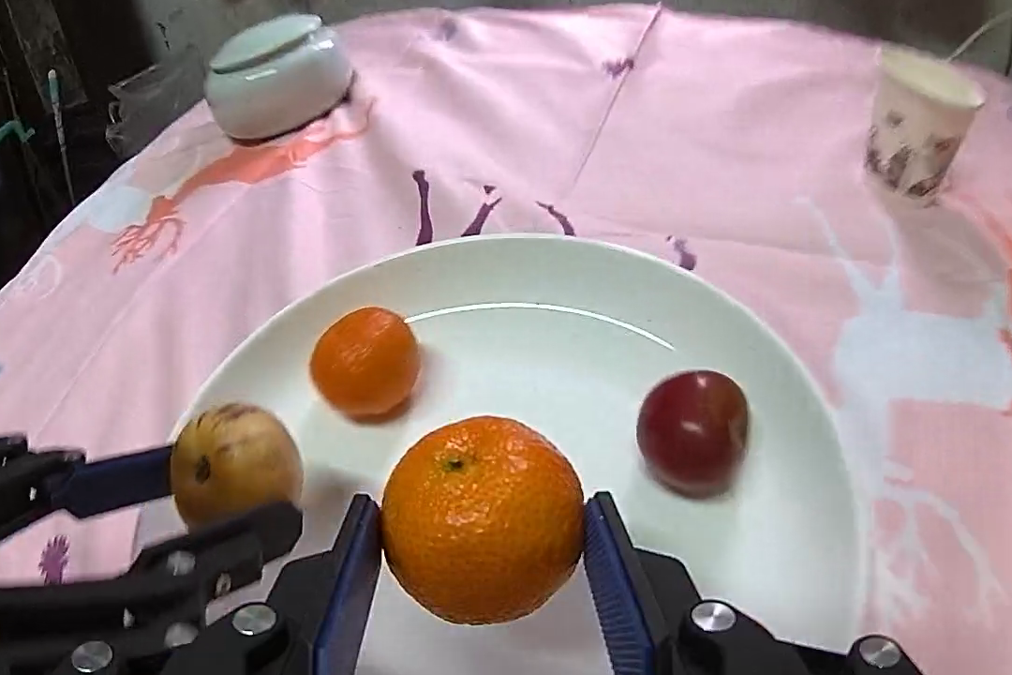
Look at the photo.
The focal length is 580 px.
Out of the white plate and the yellow purple-streaked fruit, the one further from the camera is the white plate.
Out of the dark red plum and the tangerine, the one further from the camera is the tangerine.
Out of the lidded pale green jar and the paper cup, the one further from the camera is the lidded pale green jar.
